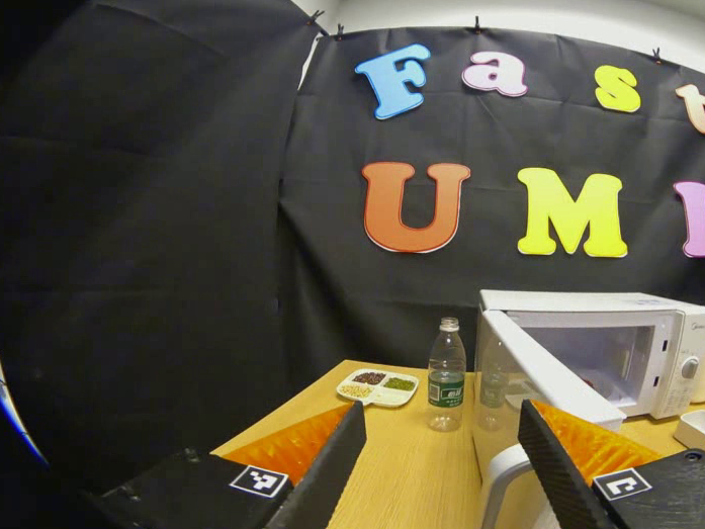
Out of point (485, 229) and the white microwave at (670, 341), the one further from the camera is point (485, 229).
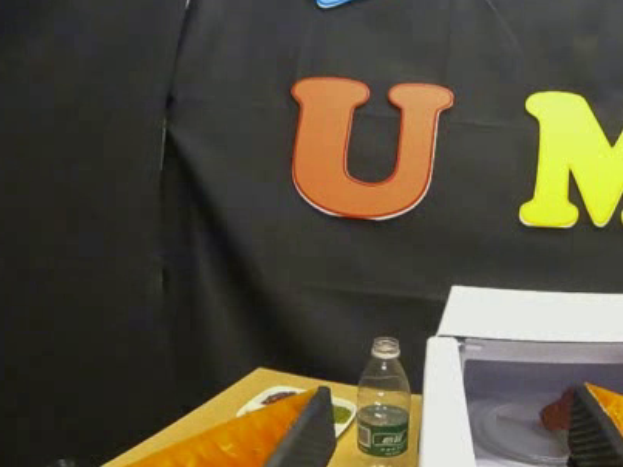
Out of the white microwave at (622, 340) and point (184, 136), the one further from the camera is point (184, 136).
